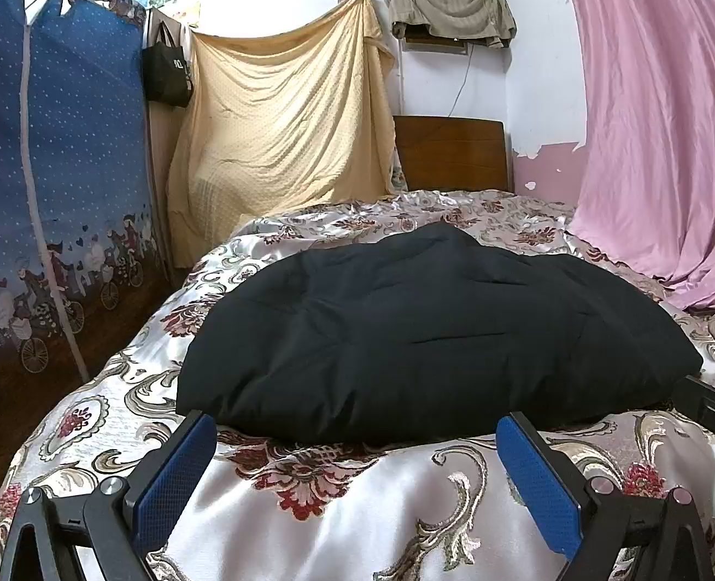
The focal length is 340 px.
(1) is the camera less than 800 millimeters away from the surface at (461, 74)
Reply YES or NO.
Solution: NO.
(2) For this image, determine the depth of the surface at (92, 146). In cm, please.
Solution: The camera is 76.2 centimeters from the surface at (92, 146).
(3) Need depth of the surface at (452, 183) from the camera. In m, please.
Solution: About 1.941 meters.
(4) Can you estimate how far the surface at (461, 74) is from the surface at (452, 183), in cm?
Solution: My estimate is 77.9 centimeters.
